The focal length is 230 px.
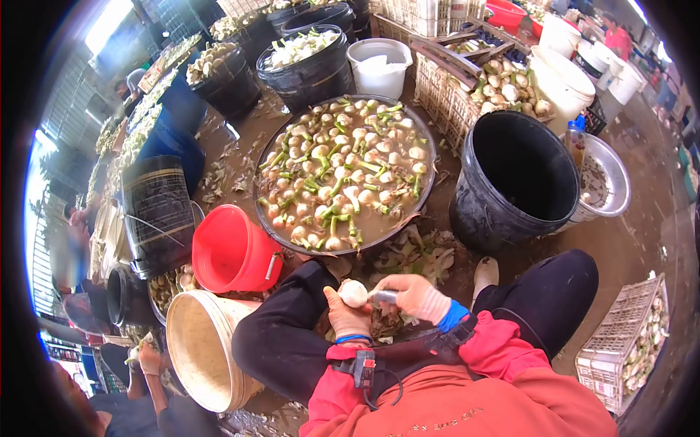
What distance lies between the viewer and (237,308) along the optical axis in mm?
476

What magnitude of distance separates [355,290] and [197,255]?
0.57 m

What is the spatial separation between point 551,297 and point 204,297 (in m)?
0.69

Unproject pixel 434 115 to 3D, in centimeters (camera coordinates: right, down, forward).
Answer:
(27.6, -47.9, 87.6)

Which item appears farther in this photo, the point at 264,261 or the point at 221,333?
the point at 264,261

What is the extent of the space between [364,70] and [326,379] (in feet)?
3.25

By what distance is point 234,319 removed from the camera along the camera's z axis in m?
0.41

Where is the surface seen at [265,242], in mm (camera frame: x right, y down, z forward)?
(-320, 52, 632)

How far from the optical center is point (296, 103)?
785 mm

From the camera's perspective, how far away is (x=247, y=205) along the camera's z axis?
36.06 inches

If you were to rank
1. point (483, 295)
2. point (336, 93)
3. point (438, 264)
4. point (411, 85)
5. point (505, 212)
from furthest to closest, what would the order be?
1. point (411, 85)
2. point (336, 93)
3. point (438, 264)
4. point (483, 295)
5. point (505, 212)

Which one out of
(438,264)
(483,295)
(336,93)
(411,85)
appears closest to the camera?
(483,295)

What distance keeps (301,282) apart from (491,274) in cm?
56.9

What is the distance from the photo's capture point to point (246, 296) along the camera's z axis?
2.458 feet

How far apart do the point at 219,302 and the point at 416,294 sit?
43.7cm

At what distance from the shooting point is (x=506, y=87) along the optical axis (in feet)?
1.69

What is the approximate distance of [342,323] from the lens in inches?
15.38

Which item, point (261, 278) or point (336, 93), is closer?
point (261, 278)

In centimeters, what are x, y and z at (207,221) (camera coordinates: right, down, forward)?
(-54.4, -1.2, 61.1)

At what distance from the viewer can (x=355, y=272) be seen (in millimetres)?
720

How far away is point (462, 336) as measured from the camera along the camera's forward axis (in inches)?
12.80

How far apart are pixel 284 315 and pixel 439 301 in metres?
0.30

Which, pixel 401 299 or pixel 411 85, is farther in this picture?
pixel 411 85
